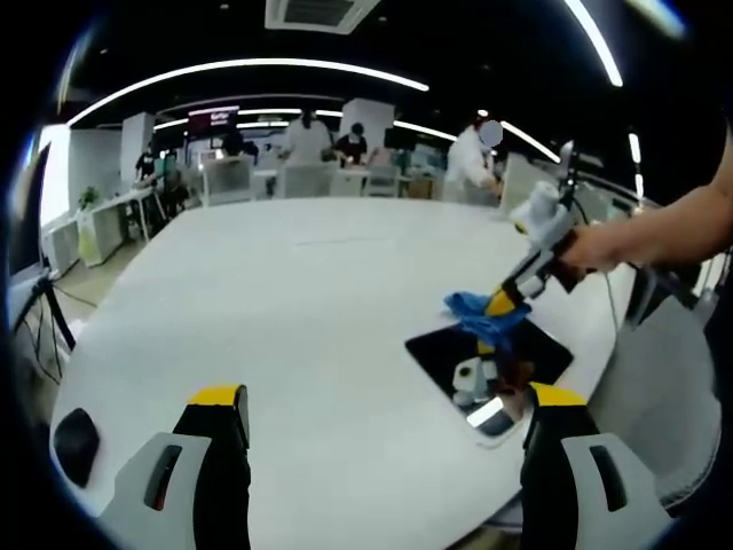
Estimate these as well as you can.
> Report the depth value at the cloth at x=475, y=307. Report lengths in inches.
Its depth is about 13.1 in.
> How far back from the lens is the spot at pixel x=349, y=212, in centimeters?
It's 88.7 cm away.
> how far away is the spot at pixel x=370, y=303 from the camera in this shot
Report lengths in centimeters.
Close to 36.9 cm.
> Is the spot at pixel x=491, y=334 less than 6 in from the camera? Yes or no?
no
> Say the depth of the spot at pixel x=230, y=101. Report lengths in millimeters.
Depth: 2418 mm.
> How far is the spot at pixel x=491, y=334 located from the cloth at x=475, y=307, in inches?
Straight line: 1.8 in.
